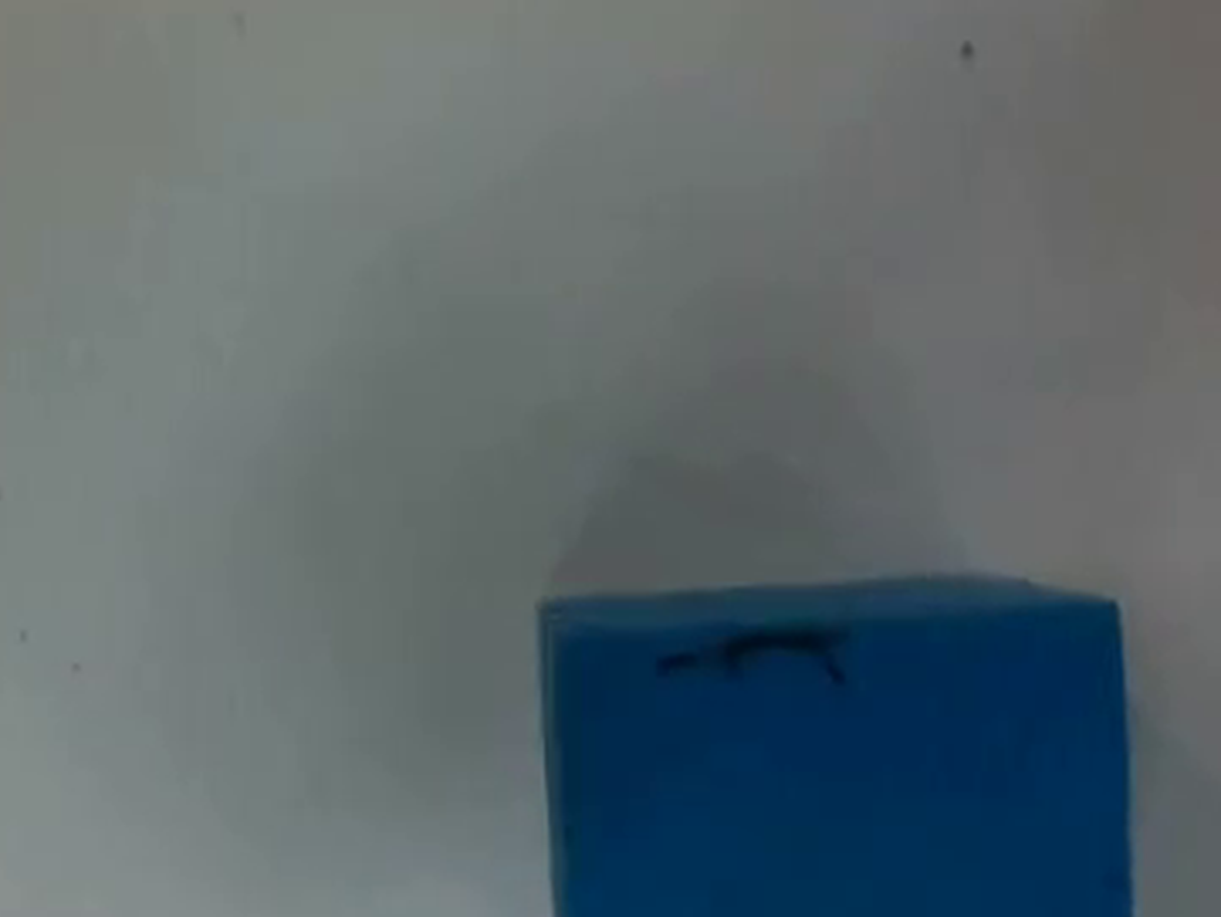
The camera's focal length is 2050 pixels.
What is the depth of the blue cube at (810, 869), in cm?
18.1
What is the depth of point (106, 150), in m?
0.23
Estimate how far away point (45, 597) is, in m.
0.24
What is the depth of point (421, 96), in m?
0.23
